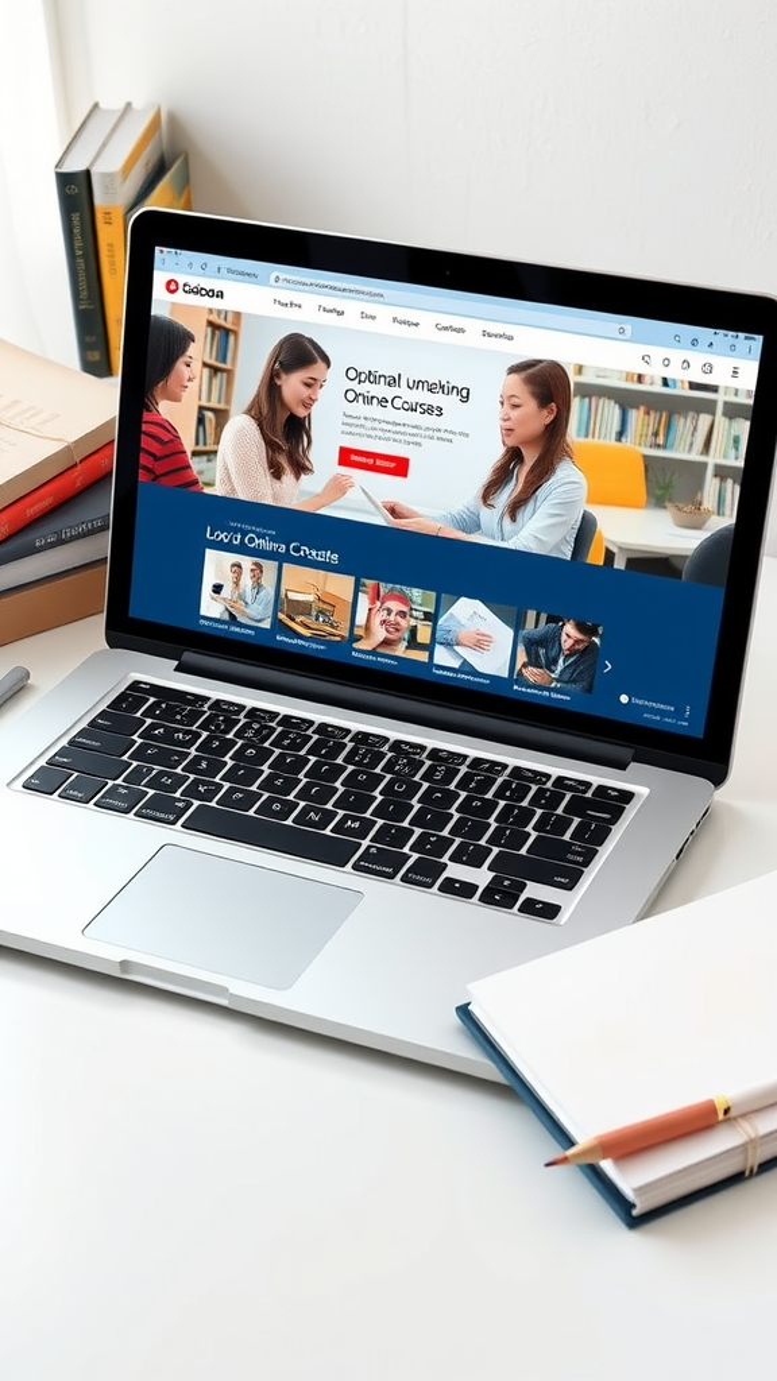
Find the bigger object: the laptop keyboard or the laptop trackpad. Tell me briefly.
The laptop keyboard, by longest dimension.
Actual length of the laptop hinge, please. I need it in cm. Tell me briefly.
My estimate is 23.0cm.
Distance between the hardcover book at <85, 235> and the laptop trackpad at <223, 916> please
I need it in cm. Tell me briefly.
Close to 61.2cm.
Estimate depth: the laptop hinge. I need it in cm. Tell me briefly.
Somewhere near 111.5cm.
